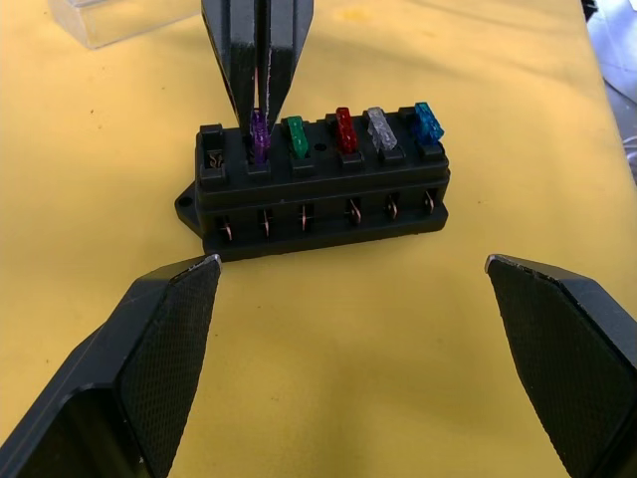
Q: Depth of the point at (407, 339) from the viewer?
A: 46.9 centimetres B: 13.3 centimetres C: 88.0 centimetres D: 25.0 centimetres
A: B: 13.3 centimetres
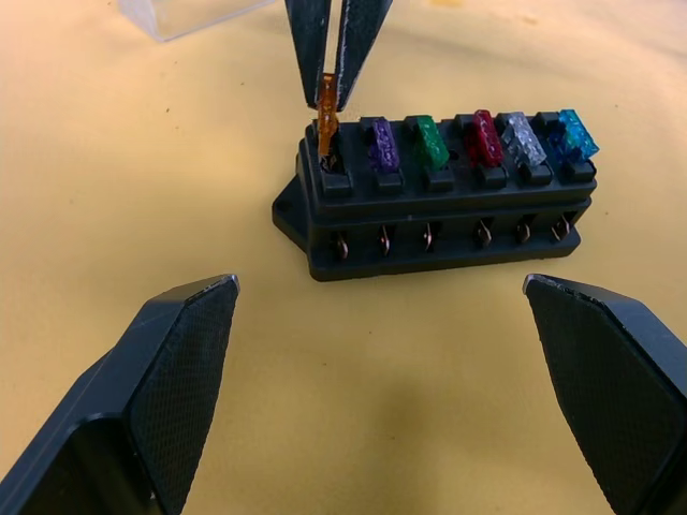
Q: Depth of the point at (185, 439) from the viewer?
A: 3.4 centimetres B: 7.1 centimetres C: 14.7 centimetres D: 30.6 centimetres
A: B: 7.1 centimetres
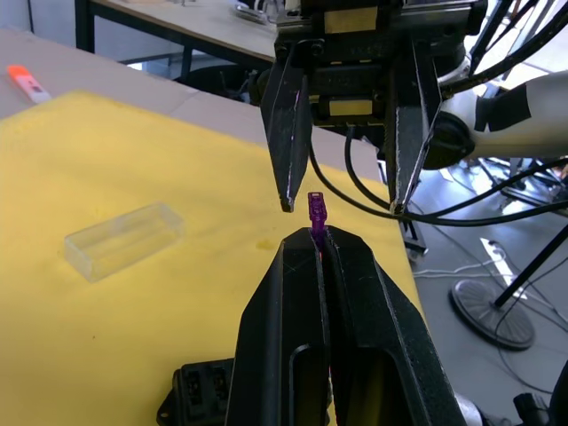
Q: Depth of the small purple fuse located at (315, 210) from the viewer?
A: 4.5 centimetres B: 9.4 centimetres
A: B: 9.4 centimetres
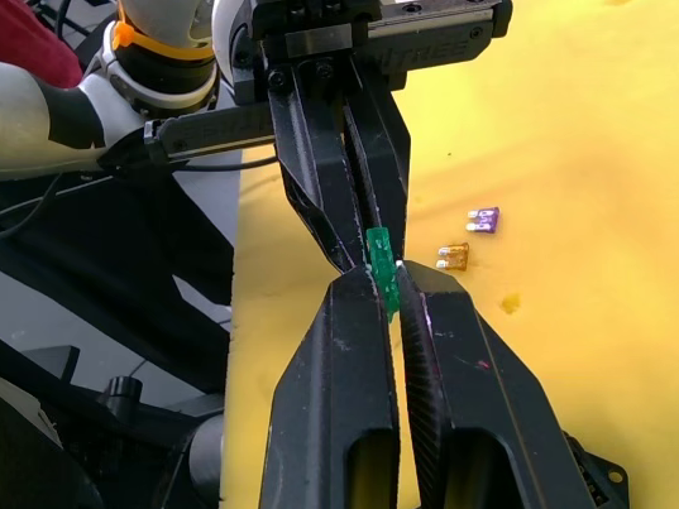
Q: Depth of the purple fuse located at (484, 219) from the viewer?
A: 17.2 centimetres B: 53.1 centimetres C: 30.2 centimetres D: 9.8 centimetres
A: C: 30.2 centimetres
